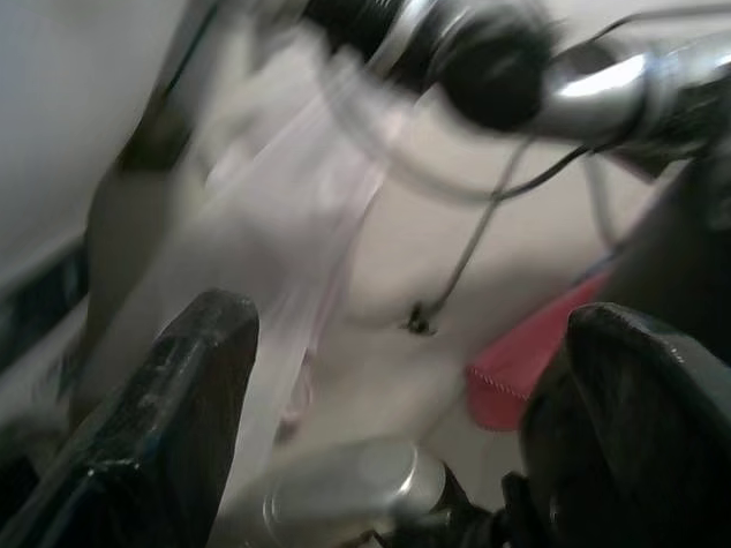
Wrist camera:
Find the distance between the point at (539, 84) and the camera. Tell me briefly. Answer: The camera sees the point at (539, 84) at a depth of 10.0 inches.
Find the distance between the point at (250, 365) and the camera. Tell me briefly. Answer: The camera sees the point at (250, 365) at a depth of 4.0 inches.
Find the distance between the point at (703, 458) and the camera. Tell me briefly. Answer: The camera sees the point at (703, 458) at a depth of 2.6 inches.
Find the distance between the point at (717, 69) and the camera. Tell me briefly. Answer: The camera sees the point at (717, 69) at a depth of 10.6 inches.
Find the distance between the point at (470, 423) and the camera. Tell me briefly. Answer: The camera sees the point at (470, 423) at a depth of 33.4 inches.
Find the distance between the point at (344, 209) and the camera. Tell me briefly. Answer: The camera sees the point at (344, 209) at a depth of 20.8 inches.
